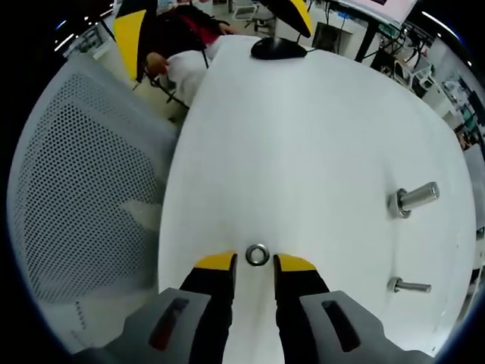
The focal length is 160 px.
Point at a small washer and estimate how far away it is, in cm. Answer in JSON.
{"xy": [258, 254], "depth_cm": 12.2}
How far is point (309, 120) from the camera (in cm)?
16.5
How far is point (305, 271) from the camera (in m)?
0.079
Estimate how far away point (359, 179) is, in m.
0.142
